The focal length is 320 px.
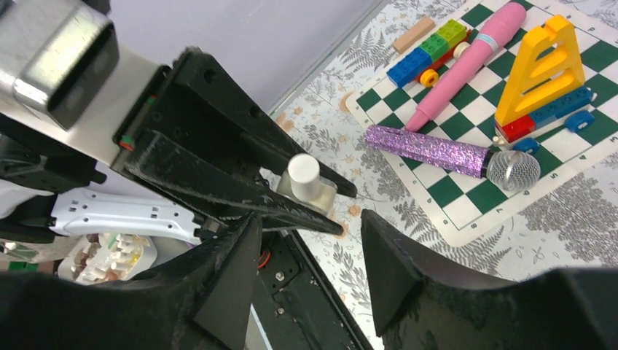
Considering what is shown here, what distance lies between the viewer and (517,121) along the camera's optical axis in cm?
38.5

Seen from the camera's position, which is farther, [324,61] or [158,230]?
[324,61]

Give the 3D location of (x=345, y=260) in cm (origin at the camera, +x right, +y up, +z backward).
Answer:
(5.2, -12.6, -48.5)

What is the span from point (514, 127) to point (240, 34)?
20.28 inches

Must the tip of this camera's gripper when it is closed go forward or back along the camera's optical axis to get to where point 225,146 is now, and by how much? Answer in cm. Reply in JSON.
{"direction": "forward", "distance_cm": 4.8}

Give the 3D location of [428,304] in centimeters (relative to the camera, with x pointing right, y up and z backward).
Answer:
(2.3, -2.4, -6.1)

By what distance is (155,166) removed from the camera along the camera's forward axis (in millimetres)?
147

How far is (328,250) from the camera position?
0.507 meters

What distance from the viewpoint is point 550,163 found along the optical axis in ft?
1.280

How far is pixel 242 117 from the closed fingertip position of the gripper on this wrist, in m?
0.071

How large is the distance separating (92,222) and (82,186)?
0.202m

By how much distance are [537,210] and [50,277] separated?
18.25 inches

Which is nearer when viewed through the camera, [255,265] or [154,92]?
[255,265]

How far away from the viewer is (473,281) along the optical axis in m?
0.066

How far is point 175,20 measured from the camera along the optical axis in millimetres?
557

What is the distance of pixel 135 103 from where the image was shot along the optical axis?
15.7 cm

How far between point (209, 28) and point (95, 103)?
524mm

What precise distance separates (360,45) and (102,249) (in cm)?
77.7

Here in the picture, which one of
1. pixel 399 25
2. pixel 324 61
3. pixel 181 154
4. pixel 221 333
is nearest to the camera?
pixel 221 333

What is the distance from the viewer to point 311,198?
180mm

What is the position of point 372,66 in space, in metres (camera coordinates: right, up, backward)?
(0.116, 0.213, -0.598)

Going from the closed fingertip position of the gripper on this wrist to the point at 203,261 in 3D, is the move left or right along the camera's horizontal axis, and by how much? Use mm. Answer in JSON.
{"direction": "left", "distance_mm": 28}

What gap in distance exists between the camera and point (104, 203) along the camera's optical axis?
1.414 ft

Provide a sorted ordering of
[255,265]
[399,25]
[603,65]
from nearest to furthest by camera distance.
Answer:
[255,265]
[603,65]
[399,25]

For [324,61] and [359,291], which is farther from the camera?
[324,61]

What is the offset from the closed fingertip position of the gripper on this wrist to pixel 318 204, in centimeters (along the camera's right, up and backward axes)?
(0.4, 0.3, -3.6)

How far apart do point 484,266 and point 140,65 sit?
415mm
